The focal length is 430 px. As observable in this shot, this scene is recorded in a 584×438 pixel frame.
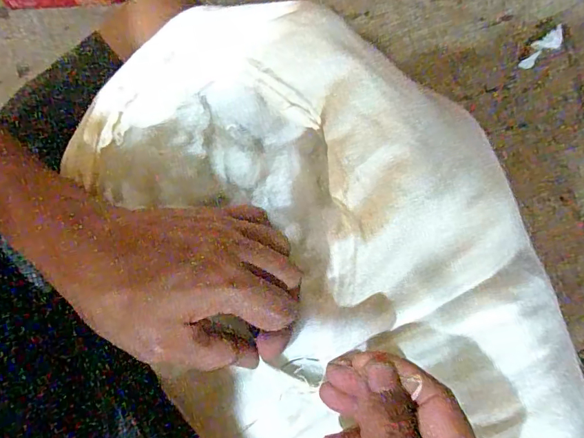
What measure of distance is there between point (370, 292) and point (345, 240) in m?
0.036

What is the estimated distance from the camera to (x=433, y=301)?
0.265m

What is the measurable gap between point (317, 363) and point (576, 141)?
2.578 feet

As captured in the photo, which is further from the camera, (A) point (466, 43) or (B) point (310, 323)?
(A) point (466, 43)

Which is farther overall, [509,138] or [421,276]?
[509,138]

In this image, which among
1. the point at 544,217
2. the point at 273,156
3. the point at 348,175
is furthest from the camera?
the point at 544,217

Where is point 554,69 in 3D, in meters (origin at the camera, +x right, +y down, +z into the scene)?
(0.496, -0.284, 0.838)

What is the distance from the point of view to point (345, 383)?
240mm

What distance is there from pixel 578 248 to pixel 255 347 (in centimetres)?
74.0

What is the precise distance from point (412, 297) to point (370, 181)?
7.6 centimetres

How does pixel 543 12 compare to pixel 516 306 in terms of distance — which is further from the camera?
pixel 543 12

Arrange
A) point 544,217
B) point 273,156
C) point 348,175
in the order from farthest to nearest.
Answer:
point 544,217 > point 273,156 > point 348,175

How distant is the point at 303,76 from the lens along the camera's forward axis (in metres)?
0.238

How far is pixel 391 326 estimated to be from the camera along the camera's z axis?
10.06 inches

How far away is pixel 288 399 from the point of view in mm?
259

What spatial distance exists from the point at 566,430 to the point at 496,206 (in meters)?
0.134

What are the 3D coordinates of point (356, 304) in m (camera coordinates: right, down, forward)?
(0.036, 0.048, 0.245)

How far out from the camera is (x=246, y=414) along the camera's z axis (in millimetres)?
266

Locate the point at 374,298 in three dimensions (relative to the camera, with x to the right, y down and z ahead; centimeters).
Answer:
(4.8, 4.6, 25.3)

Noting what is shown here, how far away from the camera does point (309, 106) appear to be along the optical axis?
0.242 meters

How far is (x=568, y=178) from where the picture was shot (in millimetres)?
798

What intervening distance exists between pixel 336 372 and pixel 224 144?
0.507 feet

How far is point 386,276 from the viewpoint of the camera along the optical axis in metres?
0.246
